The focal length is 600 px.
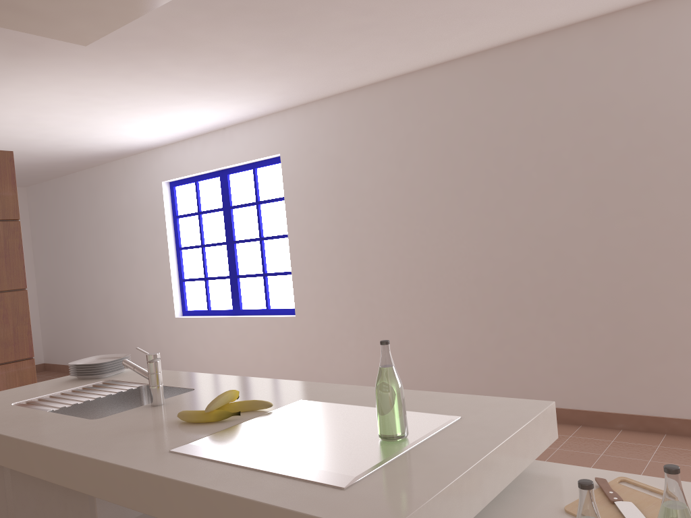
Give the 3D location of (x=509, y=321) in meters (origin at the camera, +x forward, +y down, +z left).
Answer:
(4.06, 0.42, -1.11)

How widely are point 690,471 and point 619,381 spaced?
0.76 meters

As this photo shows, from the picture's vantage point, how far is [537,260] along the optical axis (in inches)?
154

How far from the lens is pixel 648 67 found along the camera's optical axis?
11.3 feet

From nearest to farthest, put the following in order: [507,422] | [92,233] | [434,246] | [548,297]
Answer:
1. [507,422]
2. [548,297]
3. [434,246]
4. [92,233]

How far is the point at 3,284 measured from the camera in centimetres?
336

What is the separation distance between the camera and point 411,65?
4191mm

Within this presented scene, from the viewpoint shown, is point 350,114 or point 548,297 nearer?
point 548,297

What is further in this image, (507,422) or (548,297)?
(548,297)

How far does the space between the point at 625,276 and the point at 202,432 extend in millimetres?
2881

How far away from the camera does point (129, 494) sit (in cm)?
139

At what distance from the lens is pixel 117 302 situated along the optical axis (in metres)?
6.94

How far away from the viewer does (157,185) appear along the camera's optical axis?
633 cm

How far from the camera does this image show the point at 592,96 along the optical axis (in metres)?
3.63

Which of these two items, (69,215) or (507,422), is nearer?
(507,422)

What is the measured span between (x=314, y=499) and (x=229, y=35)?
2.84m

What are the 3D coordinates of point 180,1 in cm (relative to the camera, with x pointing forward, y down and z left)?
(283, -122, 78)

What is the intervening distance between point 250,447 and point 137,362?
5802 mm

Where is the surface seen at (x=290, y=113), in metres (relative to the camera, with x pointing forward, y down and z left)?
(5.12, -1.24, 0.47)

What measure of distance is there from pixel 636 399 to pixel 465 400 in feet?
7.93

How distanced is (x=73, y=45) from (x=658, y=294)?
11.8 ft

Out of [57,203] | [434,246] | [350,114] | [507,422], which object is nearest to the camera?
[507,422]

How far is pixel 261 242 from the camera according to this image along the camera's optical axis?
558 cm
